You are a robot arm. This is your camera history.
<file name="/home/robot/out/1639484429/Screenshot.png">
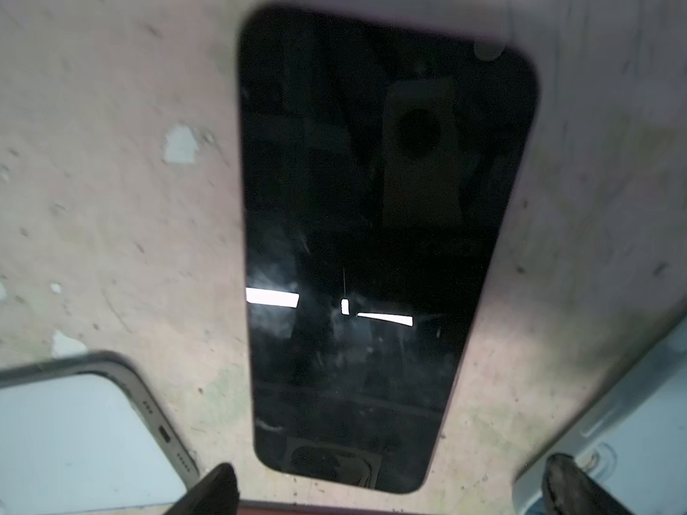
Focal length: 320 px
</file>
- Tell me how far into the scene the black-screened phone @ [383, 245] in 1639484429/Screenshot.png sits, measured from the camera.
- 9.7 cm
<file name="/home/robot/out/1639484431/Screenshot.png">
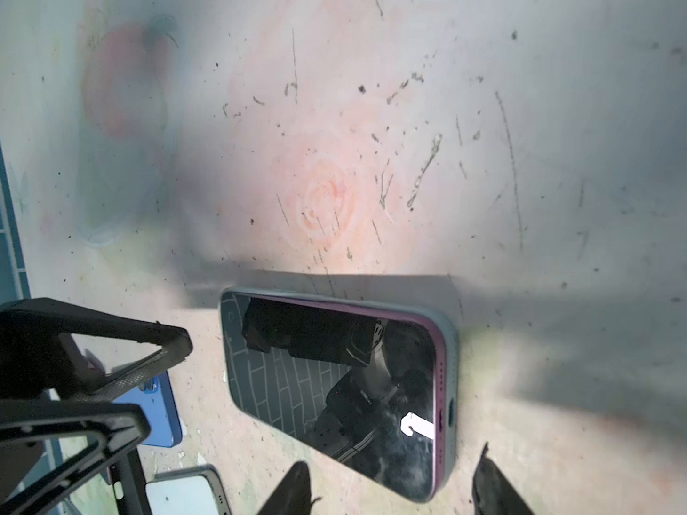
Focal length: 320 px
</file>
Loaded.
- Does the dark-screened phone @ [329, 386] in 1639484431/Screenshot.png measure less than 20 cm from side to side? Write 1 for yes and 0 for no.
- 1
